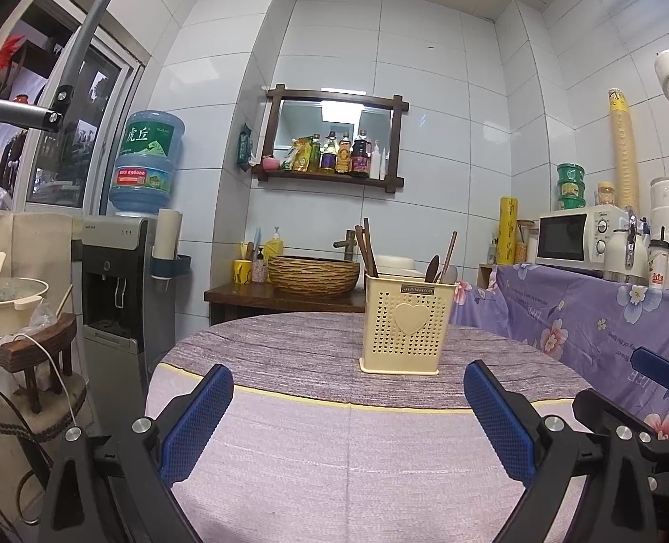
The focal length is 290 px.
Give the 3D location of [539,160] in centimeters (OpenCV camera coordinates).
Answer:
(105.8, -59.8, 114.3)

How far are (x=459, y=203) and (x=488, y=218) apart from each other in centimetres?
20.3

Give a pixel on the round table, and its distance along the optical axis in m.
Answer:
[301,484], 0.188 m

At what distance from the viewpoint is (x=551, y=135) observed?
104.2cm

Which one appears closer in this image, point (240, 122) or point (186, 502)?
point (186, 502)

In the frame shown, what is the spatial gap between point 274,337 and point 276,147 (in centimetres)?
118.7

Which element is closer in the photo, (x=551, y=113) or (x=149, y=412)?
(x=149, y=412)

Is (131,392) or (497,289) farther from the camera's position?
(497,289)

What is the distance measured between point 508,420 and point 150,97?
1.598 metres

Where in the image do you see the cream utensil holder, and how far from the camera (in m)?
[406, 327], 0.427 m

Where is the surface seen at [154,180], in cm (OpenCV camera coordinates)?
(-64.3, -32.8, 84.5)

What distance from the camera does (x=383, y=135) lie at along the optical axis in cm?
141.8

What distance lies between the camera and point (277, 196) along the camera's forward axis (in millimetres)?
1429

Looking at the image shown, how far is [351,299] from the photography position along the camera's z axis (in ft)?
3.606

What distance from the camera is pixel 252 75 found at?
3.543 ft

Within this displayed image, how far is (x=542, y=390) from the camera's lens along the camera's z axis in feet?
1.127

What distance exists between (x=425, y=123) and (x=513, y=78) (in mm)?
764

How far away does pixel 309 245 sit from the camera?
4.746ft

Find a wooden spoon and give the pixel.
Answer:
(449, 256)

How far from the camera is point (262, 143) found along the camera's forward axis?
1.397 metres
